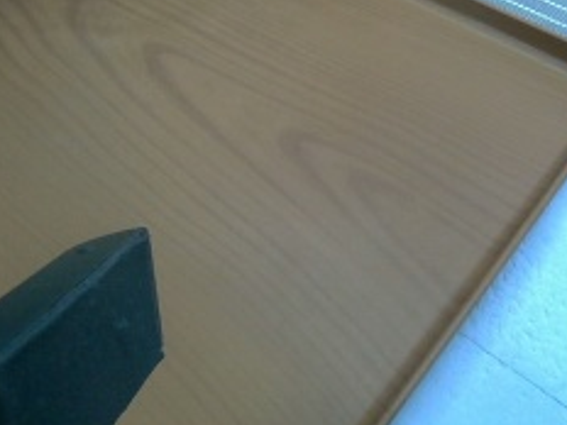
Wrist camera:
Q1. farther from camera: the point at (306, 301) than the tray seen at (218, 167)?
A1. No.

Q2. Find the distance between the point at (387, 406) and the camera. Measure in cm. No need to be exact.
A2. 17

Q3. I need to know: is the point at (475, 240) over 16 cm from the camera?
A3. Yes.

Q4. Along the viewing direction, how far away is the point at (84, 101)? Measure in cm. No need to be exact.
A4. 28

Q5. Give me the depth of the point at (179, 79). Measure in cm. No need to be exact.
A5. 28

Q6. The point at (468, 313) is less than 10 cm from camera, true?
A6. No.

